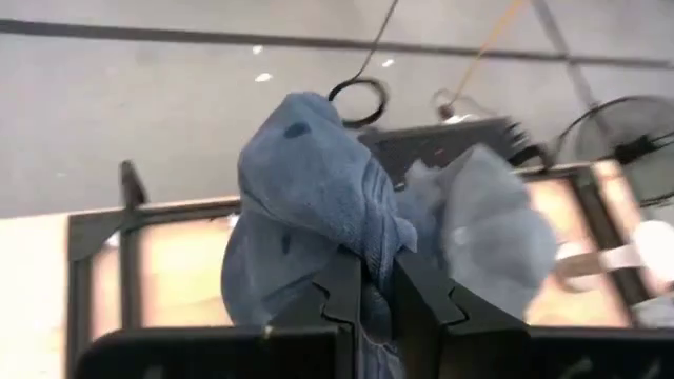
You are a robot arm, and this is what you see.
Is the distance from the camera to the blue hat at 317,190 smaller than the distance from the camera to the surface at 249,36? Yes.
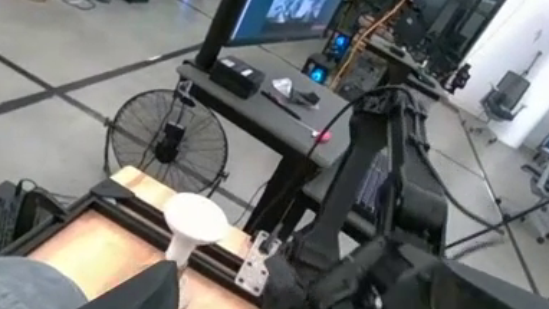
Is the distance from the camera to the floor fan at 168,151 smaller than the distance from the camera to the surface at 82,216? No.
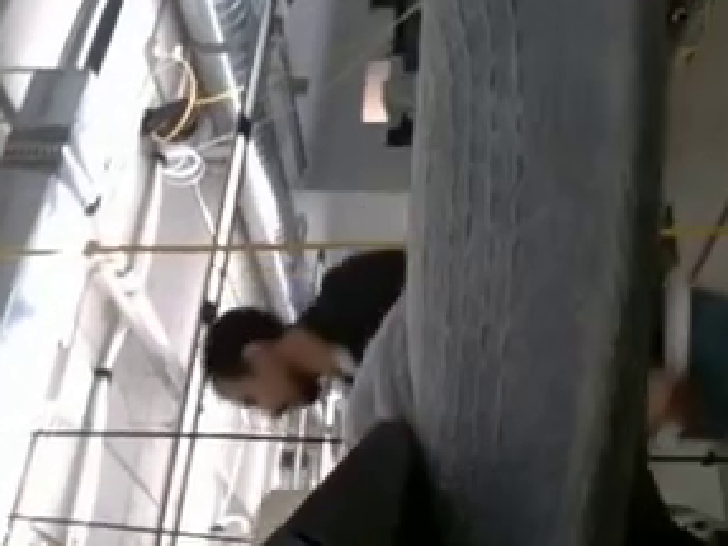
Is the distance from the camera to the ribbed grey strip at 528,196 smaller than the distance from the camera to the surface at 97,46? Yes.
